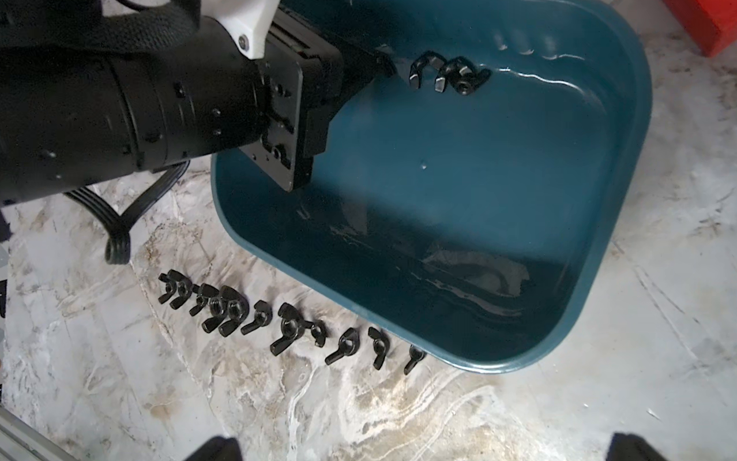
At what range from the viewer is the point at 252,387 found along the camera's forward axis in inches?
13.89

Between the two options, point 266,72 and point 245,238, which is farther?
point 245,238

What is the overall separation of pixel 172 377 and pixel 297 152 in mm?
319

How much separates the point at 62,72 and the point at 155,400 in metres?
0.38

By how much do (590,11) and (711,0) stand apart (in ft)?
0.20

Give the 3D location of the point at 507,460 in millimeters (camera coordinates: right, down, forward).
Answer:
(87, 132, 227)

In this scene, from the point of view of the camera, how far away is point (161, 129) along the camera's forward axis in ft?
0.52

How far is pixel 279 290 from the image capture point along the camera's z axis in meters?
0.34

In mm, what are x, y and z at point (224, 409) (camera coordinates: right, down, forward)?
(-126, 151, 372)

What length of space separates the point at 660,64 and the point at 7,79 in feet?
0.88

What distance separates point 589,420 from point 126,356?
0.46 meters

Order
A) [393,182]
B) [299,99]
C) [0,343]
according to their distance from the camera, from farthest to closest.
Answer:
[0,343]
[393,182]
[299,99]

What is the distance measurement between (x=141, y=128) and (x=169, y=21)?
36mm

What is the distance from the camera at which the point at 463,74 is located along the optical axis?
0.776 ft

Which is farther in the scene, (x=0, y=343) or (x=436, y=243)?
(x=0, y=343)

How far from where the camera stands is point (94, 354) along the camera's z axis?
0.50m

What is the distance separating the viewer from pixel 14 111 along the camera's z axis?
13.2cm

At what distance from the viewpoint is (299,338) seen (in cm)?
32.3

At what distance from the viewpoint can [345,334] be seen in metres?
0.29

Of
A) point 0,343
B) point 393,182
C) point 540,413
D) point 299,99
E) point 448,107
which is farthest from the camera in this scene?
point 0,343

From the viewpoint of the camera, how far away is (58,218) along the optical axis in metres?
0.55

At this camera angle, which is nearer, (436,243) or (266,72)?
(266,72)

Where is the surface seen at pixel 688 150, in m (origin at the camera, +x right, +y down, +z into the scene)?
(0.165, -0.039, 0.177)
